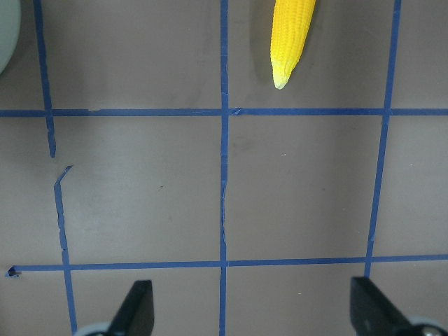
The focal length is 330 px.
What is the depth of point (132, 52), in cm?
44.0
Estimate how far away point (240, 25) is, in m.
0.440
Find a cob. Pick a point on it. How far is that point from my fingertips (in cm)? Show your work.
Where the fingertips would meet: at (249, 285), depth ≈ 16.0 cm
Cob: at (292, 14), depth ≈ 40.2 cm
Forward = object depth - fingertip depth = 40.2 - 16.0 = 24.2 cm
Right of the fingertips ≈ 7.2 cm
Down from the fingertips ≈ -24.8 cm
Straight-line distance = sqrt(forward^2 + right^2 + down^2) = sqrt(24.2^2 + 7.2^2 + (-24.8)^2) = 35.4 cm
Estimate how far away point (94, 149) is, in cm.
46.9
